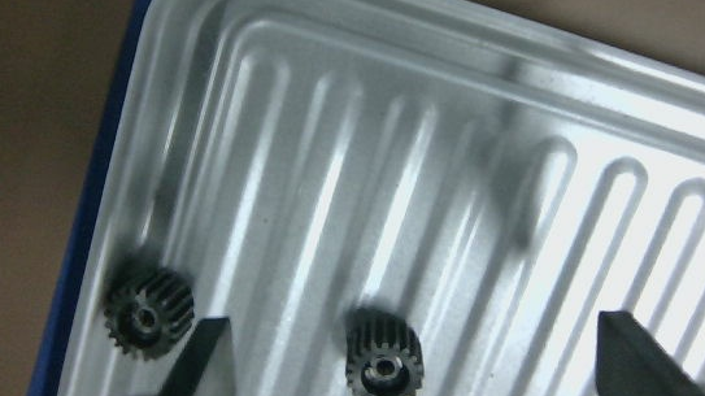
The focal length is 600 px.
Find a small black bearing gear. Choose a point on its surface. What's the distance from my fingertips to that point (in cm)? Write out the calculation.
Where the fingertips would meet: pixel (410, 329), depth ≈ 16.0 cm
Small black bearing gear: pixel (148, 312), depth ≈ 16.2 cm
Ahead = object depth − fingertip depth = 16.2 − 16.0 = 0.2 cm
Right of the fingertips ≈ -7.0 cm
Down from the fingertips ≈ -0.4 cm
Total distance = √(ahead² + right² + down²) = √(0.2² + (-7.0)² + (-0.4)²) = 7.0 cm
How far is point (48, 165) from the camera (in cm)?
16.6
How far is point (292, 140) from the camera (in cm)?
16.0
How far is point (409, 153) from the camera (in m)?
0.16
